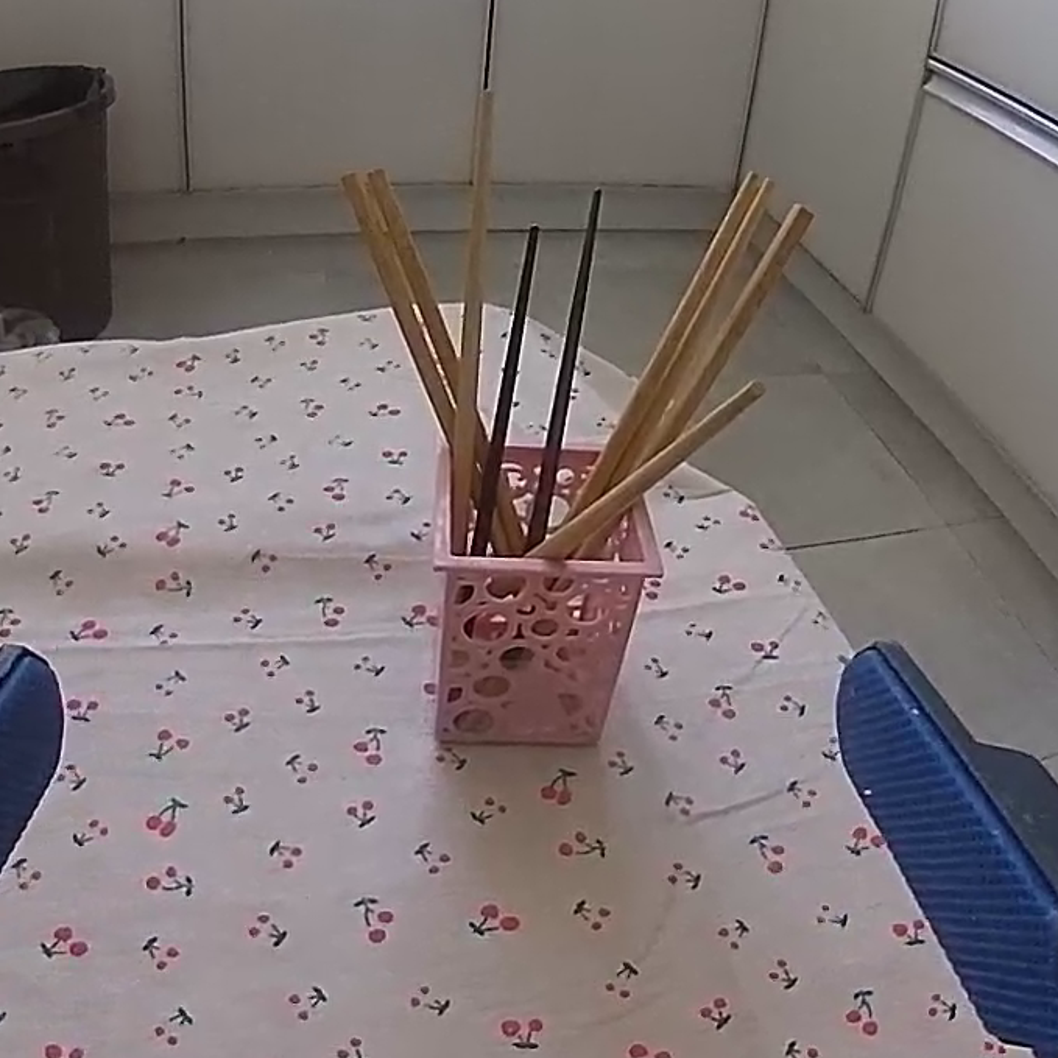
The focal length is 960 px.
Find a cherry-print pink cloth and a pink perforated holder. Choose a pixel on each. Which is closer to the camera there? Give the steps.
Cherry-print pink cloth: at (303, 994), depth ≈ 27.3 cm
Pink perforated holder: at (529, 636), depth ≈ 33.6 cm
Comparison: 27.3 < 33.6
Closer to the camera: cherry-print pink cloth
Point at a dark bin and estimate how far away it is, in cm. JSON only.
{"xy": [8, 150], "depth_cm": 90.0}
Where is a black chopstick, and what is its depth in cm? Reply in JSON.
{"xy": [536, 530], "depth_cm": 36.0}
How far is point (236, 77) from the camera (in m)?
1.187
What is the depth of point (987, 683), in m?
0.724
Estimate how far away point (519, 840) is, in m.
0.332
